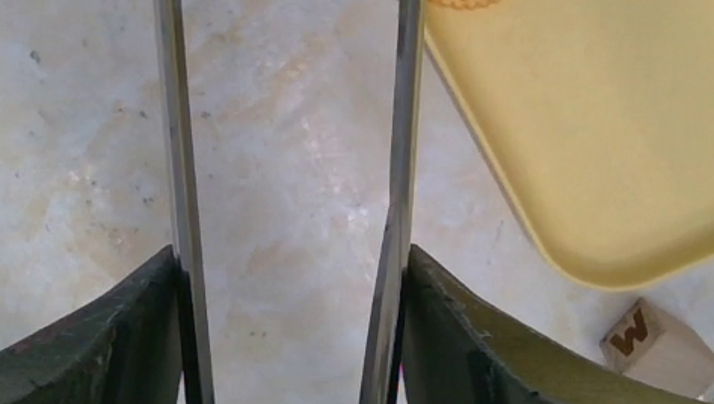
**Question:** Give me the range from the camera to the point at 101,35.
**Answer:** about 27.7 centimeters

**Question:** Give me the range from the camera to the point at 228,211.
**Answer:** about 29.9 centimeters

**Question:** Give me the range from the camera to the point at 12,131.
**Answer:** about 29.5 centimeters

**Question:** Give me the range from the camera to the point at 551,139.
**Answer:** about 27.4 centimeters

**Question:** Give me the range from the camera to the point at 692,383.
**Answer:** about 27.4 centimeters

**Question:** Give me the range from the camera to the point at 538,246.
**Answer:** about 27.9 centimeters

